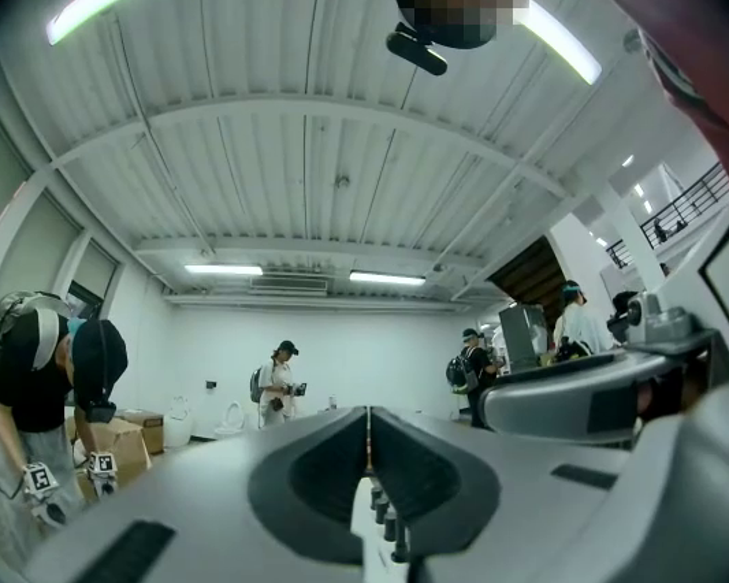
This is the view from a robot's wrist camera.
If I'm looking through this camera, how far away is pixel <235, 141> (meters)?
1.4 meters

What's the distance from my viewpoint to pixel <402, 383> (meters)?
3.6 meters

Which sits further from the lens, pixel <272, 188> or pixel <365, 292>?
Pixel <365, 292>

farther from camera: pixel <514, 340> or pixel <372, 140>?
Pixel <514, 340>

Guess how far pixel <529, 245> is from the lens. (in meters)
2.5 meters

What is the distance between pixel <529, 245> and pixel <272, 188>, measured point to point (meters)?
3.5 meters

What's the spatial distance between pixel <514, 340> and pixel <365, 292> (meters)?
2.8 meters

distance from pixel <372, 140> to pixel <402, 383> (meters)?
3.7 meters

